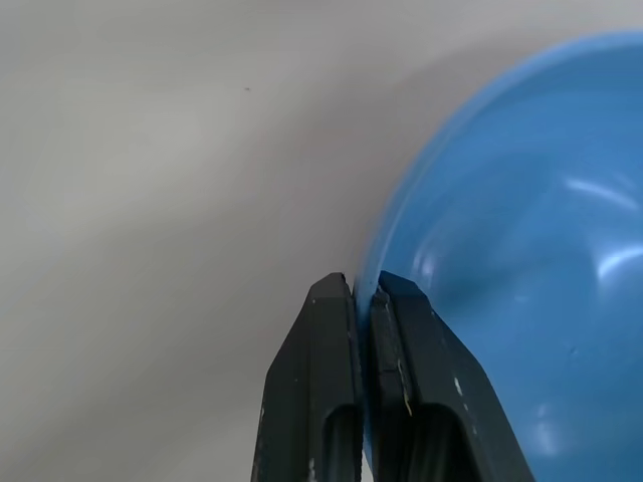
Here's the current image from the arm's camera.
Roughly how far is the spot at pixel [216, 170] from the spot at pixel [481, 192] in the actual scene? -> About 8.1 cm.
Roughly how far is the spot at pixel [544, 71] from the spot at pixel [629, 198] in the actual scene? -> About 7.5 cm.
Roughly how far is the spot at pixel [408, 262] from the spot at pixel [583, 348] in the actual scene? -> About 7.0 cm.
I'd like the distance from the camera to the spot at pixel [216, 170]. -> About 12.8 cm.
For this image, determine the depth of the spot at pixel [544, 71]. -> About 7.5 cm.
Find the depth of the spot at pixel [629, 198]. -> About 12.2 cm.
